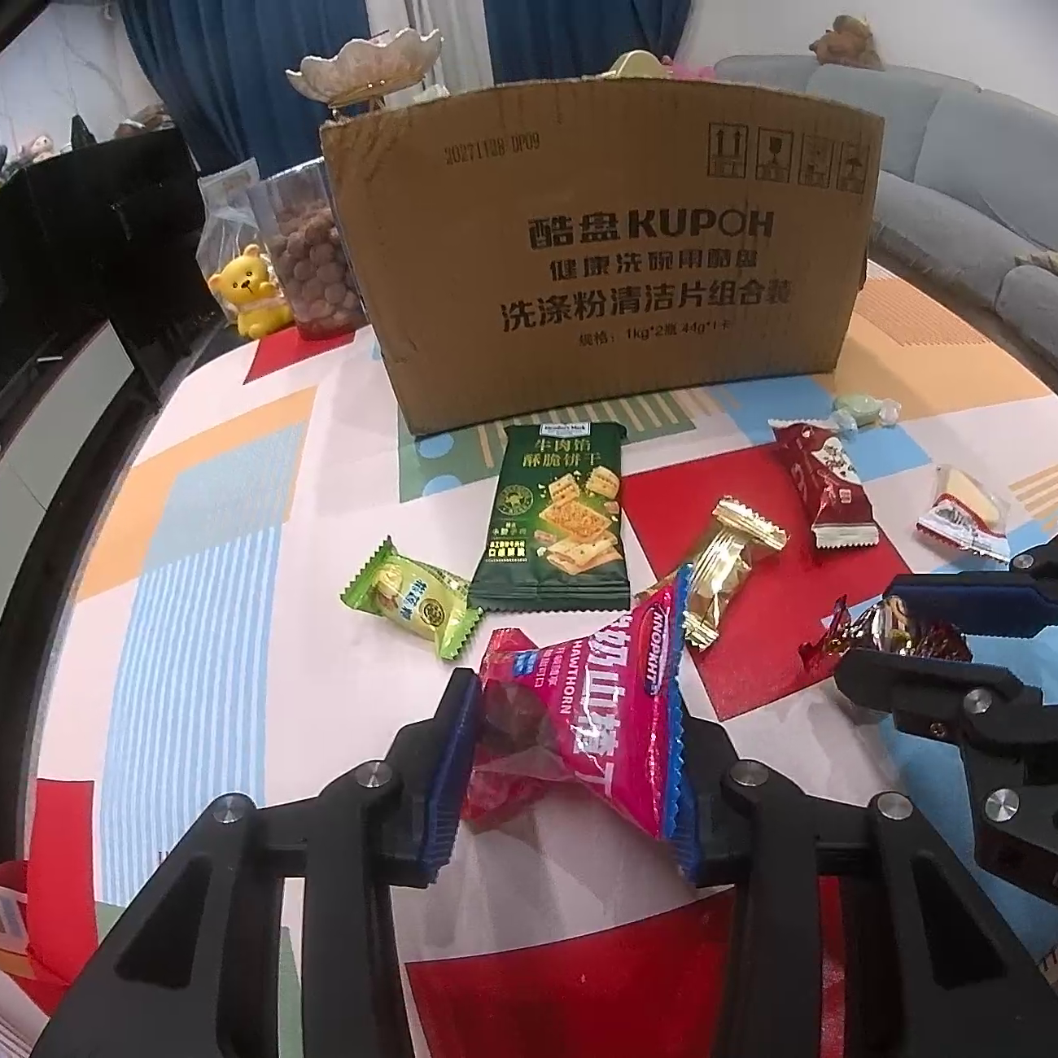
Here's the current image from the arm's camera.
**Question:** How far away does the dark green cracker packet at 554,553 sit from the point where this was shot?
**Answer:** It's about 16.6 centimetres away.

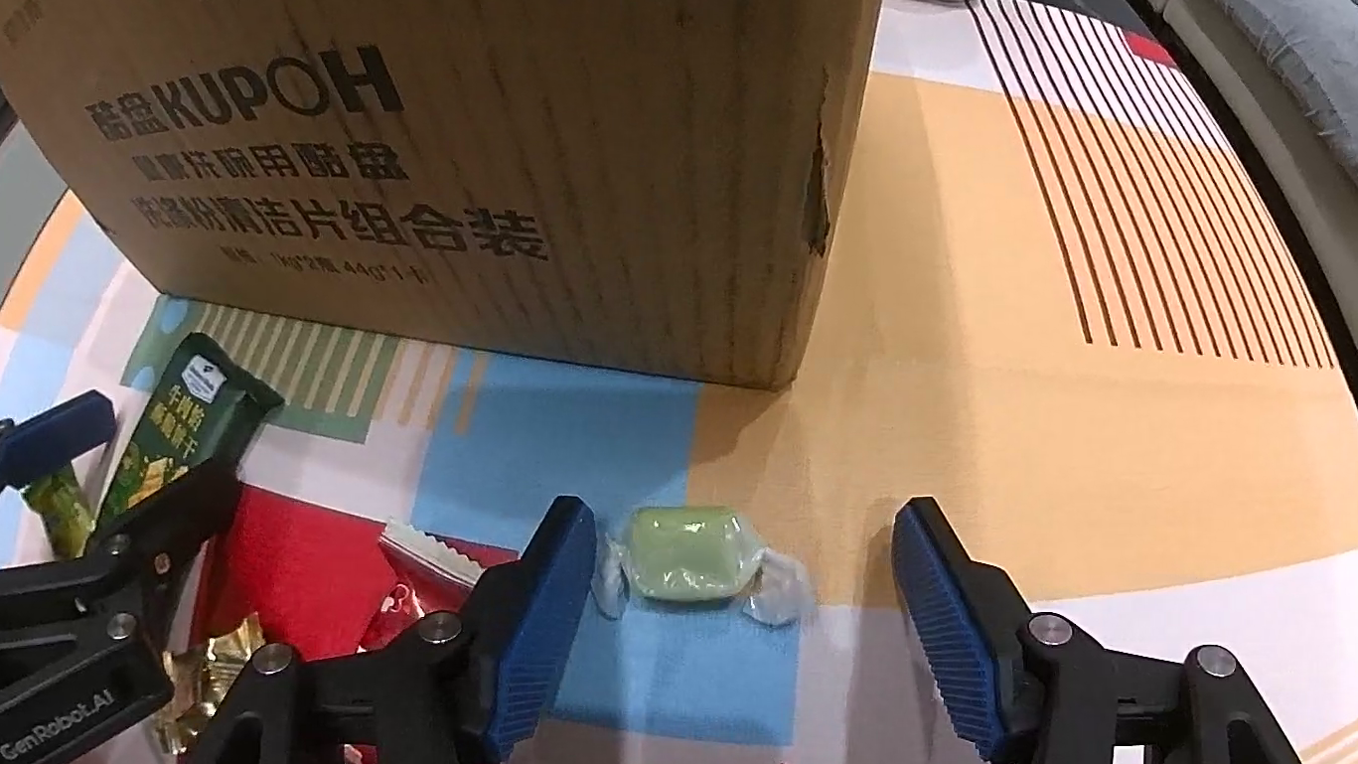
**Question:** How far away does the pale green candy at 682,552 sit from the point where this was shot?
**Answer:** It's about 11.4 centimetres away.

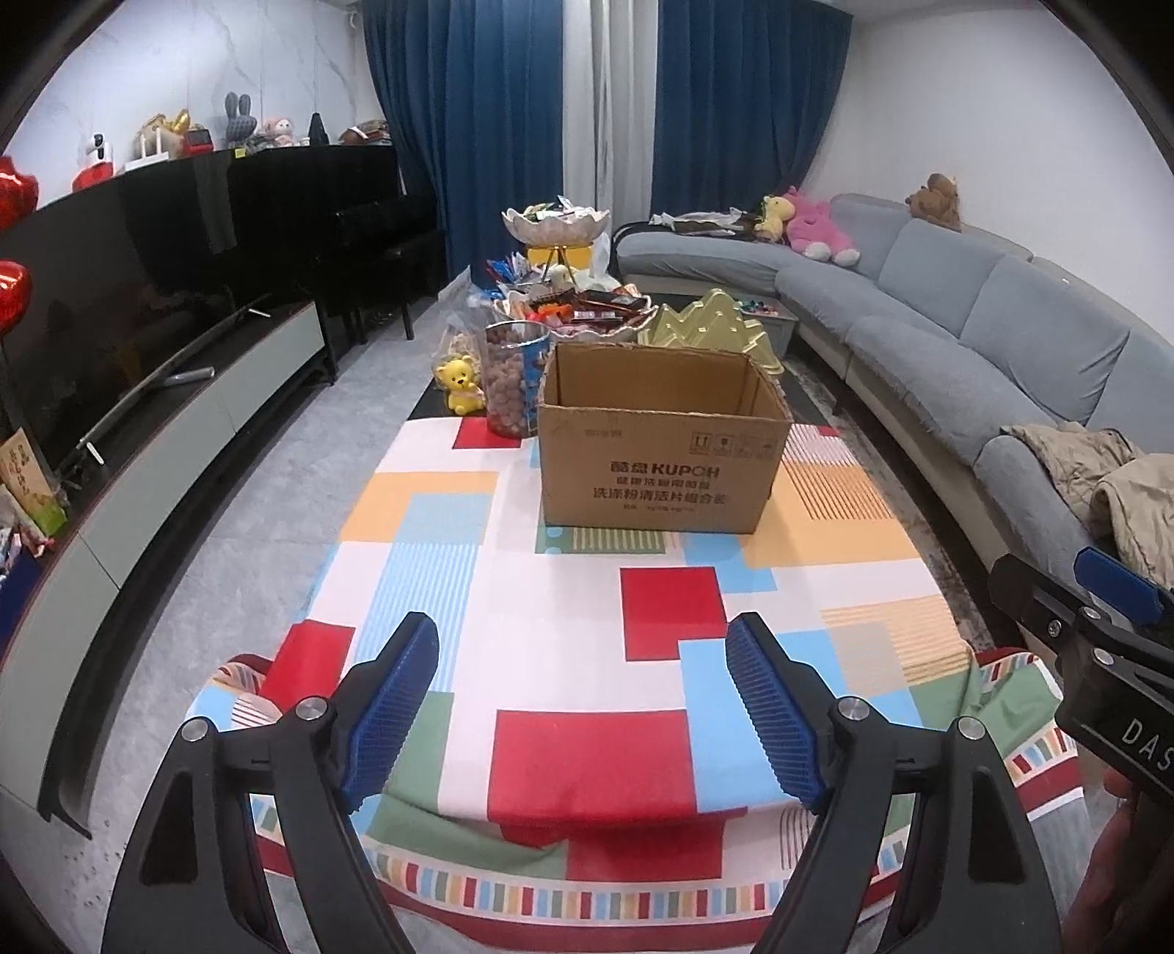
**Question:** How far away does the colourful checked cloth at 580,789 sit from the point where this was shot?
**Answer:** It's about 27.8 centimetres away.

